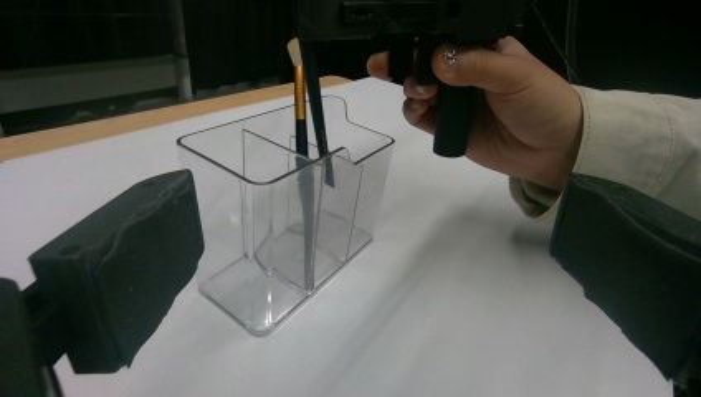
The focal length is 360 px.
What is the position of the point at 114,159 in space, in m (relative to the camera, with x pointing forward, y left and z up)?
(0.345, 0.229, 0.038)

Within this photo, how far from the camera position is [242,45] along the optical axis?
8.437ft

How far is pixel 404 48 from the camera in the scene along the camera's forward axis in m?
0.230

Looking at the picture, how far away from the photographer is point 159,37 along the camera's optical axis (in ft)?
5.726

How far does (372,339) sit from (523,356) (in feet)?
0.298

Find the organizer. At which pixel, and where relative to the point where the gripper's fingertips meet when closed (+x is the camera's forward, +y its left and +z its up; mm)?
[248,191], offset (38, 52, 5)

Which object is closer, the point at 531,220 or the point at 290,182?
the point at 290,182

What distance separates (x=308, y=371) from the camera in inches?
7.43

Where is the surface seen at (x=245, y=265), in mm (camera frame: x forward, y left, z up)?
(178, 52, -33)

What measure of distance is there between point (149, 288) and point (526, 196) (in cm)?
29.0

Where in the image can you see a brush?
[300, 91]

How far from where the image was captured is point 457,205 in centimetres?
35.4

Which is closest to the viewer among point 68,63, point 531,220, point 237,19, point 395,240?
point 395,240

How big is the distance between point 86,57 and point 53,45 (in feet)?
0.392

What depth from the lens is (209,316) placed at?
209 mm

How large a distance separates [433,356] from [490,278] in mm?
90

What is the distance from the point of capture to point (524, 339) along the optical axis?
0.735 ft

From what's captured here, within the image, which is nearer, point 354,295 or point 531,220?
point 354,295

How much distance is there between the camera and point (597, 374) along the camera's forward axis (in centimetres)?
20.8
